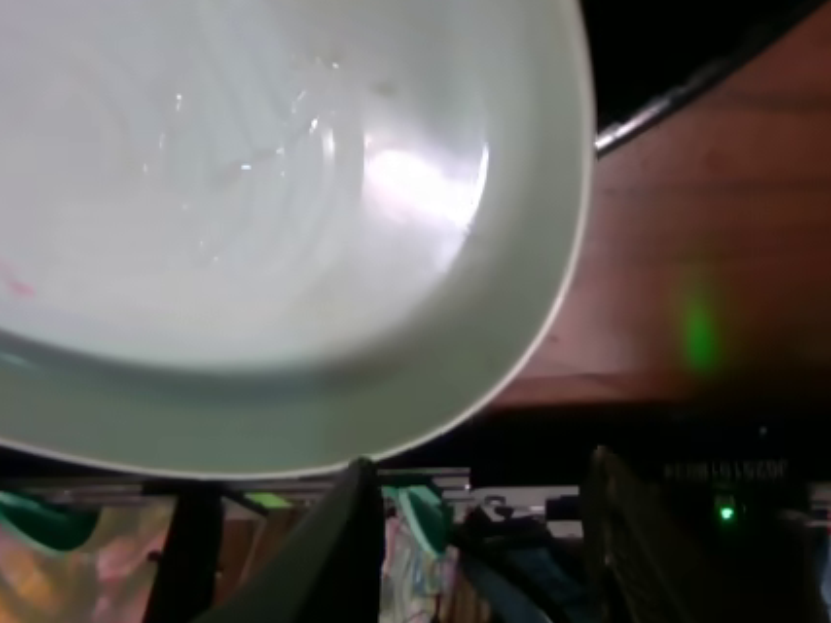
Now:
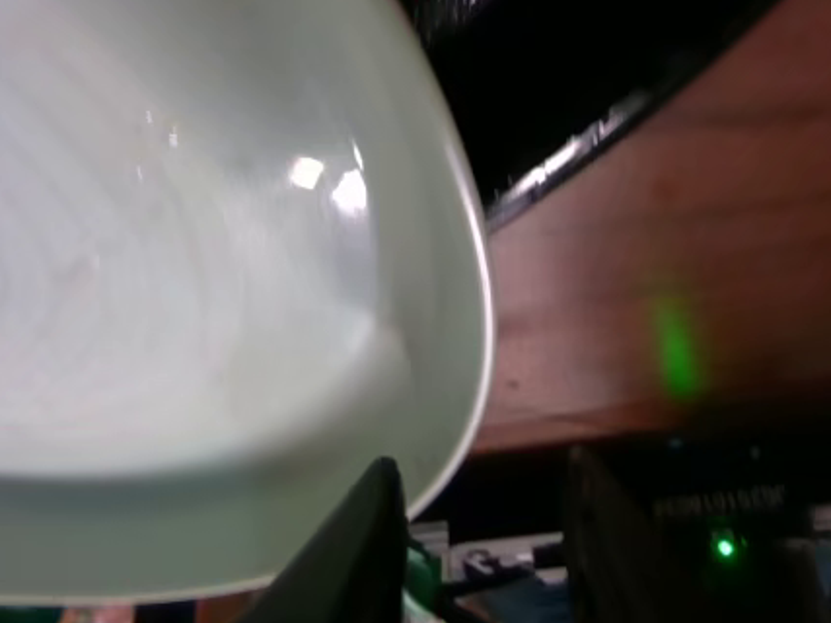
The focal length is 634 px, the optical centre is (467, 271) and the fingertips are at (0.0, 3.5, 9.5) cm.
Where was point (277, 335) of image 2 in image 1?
[374, 253]
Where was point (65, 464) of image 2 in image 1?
[165, 358]
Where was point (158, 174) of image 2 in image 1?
[316, 93]
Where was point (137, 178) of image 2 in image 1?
[297, 96]
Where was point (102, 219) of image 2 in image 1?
[261, 128]
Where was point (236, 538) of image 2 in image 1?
[292, 438]
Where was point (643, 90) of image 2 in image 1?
[720, 58]
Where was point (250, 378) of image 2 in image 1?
[342, 291]
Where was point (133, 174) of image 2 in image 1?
[294, 92]
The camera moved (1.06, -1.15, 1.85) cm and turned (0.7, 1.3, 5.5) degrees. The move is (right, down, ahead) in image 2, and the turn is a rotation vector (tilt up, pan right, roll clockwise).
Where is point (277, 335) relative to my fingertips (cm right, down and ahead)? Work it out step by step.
Same point in image 1: (374, 253)
Lens distortion: small
Without the rotation = (374, 253) rotated by (-0.7, -1.3, -5.5) degrees = (358, 270)
Parallax in x = 358 - 277 = 81 px
Pixels from centre = 358 - 467 = -109 px
Depth = (focal length × move right - pixels from centre × move ahead) / parallax = (634 × 1.06 - (-109) × 1.85) / 81 = (672.04 - (-201.65)) / 81 = 873.69 / 81 = 10.8 cm
Right of the camera = (x - centre x) × depth / focal length = (277 - 467) × 10.8 / 634 = -3.2 cm
Down from the camera = (y - centre y) × depth / focal length = (335 - 271) × 10.8 / 634 = 1.1 cm
From the fingertips = (right, down, depth) - fingertips = (-3.2, 1.1, 10.8) - (0.0, 3.5, 9.5) = (-3.2, -2.4, 1.3) cm
Would closing now pinch that exact spot? no
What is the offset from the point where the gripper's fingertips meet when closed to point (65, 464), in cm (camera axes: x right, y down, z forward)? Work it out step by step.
Same point in image 1: (165, 358)
Lens distortion: small
Without the rotation = (165, 358) rotated by (-0.7, -1.3, -5.5) degrees = (157, 397)
Parallax in x = 157 - 65 = 92 px
Pixels from centre = 157 - 467 = -310 px
Depth = (focal length × move right - pixels from centre × move ahead) / parallax = (634 × 1.06 - (-310) × 1.85) / 92 = (672.04 - (-573.5)) / 92 = 1245.54 / 92 = 13.5 cm
Right of the camera = (x - centre x) × depth / focal length = (65 - 467) × 13.5 / 634 = -8.6 cm
Down from the camera = (y - centre y) × depth / focal length = (464 - 271) × 13.5 / 634 = 4.1 cm
From the fingertips = (right, down, depth) - fingertips = (-8.6, 4.1, 13.5) - (0.0, 3.5, 9.5) = (-8.6, 0.6, 4.0) cm
Would closing now pinch that exact spot? no
